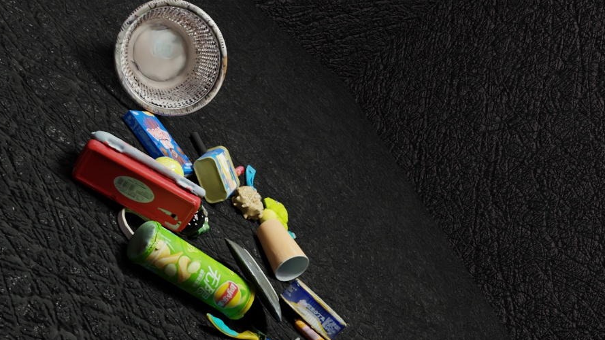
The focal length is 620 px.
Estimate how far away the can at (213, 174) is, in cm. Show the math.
Opposite edges: (208, 149), (225, 199)
Real span parallel to the image plane ~ 11.0 cm
Span in pixels = sqrt((225 - 208)**2 + (199 - 149)**2) = 53 px
Distance from the camera = focal length * real span / span in pixels = 620 * 11.0 / 53 = 128.7 cm
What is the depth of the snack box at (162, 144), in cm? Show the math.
Opposite edges: (134, 110), (186, 177)
Real span parallel to the image plane ~ 17.1 cm
Span in pixels = sqrt((186 - 134)**2 + (177 - 110)**2) = 85 px
Distance from the camera = focal length * real span / span in pixels = 620 * 17.1 / 85 = 124.7 cm
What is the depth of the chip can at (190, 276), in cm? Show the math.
Opposite edges: (132, 234), (252, 304)
Real span parallel to the image plane ~ 22.0 cm
Span in pixels = sqrt((252 - 132)**2 + (304 - 234)**2) = 139 px
Distance from the camera = focal length * real span / span in pixels = 620 * 22.0 / 139 = 98.1 cm
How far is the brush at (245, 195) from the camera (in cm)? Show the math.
Opposite edges: (246, 166), (258, 219)
Real span parallel to the image plane ~ 12.7 cm
Span in pixels = sqrt((258 - 246)**2 + (219 - 166)**2) = 54 px
Distance from the camera = focal length * real span / span in pixels = 620 * 12.7 / 54 = 145.8 cm
